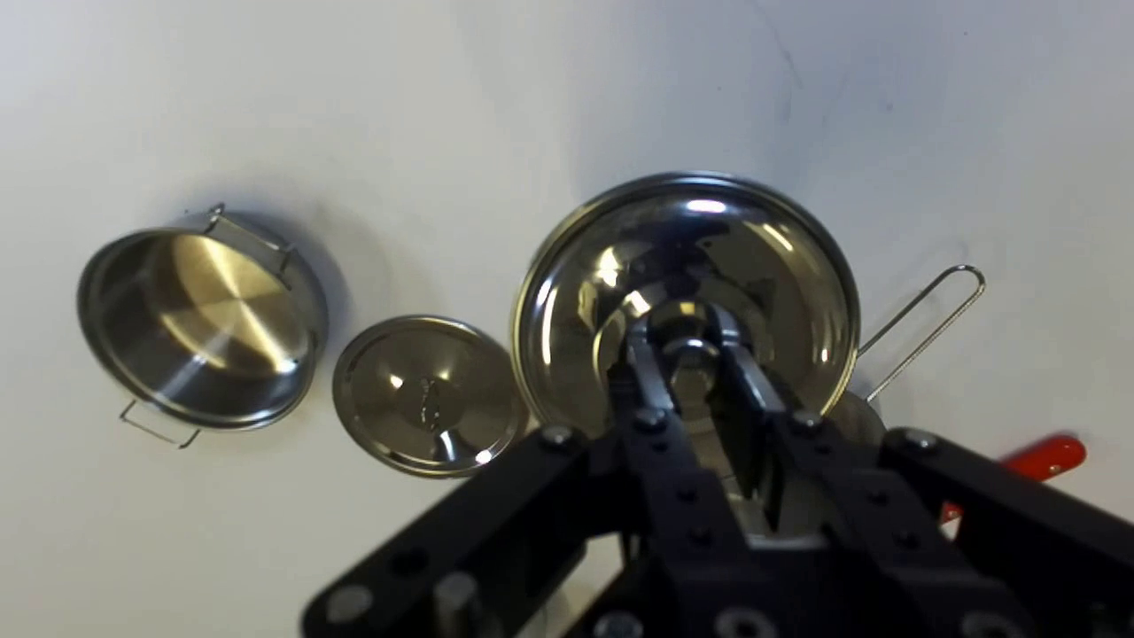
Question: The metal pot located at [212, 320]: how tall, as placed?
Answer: 0.035 metres.

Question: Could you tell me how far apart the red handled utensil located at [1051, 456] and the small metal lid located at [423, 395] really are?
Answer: 0.288 metres.

